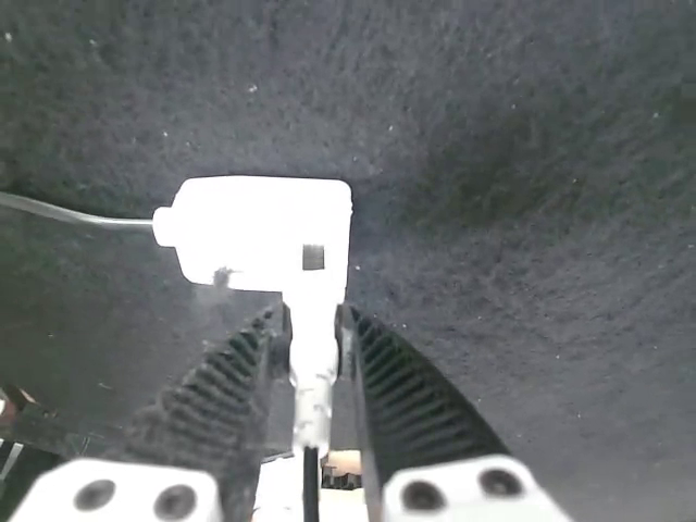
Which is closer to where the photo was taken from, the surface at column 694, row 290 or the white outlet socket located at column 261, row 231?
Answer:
The white outlet socket located at column 261, row 231 is closest.
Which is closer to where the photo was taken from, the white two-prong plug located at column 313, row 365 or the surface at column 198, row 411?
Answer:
The surface at column 198, row 411 is closest.
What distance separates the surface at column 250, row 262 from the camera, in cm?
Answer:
Maybe 13.7 centimetres.
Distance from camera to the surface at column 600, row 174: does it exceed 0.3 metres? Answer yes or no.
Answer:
no
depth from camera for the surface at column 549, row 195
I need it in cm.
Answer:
About 13.7 centimetres from the camera.
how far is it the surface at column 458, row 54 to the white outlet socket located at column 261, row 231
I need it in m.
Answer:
Roughly 0.065 metres.
